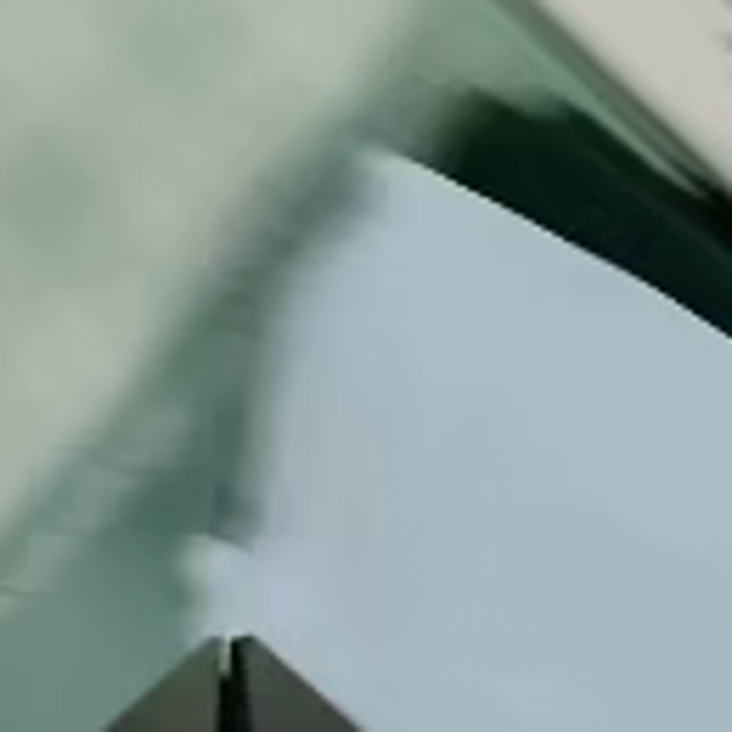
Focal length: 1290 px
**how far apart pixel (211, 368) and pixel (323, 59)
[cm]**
I get 11.3 cm.

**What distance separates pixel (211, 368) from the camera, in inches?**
17.8 in.

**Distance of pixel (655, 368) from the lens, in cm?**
I'd say 41.0 cm.

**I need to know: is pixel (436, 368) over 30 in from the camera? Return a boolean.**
false

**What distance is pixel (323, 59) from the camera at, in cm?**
The camera is 44.7 cm from pixel (323, 59).

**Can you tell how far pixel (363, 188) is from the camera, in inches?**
The depth is 17.0 in.

